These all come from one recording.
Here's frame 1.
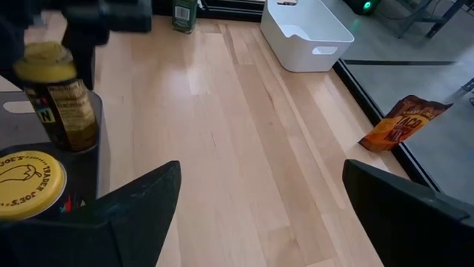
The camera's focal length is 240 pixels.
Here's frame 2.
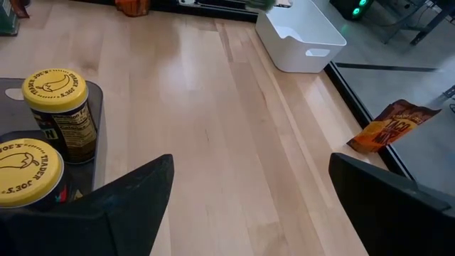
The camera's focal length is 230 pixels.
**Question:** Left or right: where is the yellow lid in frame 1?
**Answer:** left

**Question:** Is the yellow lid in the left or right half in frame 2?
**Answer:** left

